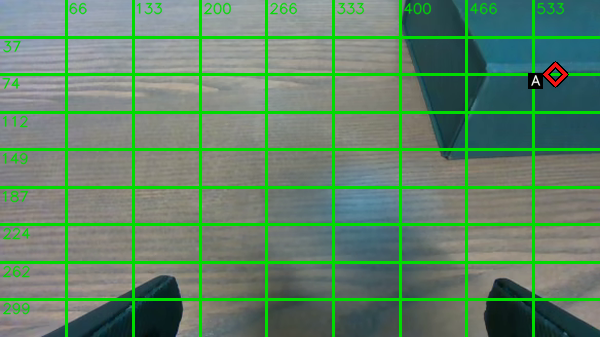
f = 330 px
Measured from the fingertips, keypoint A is 183mm away.
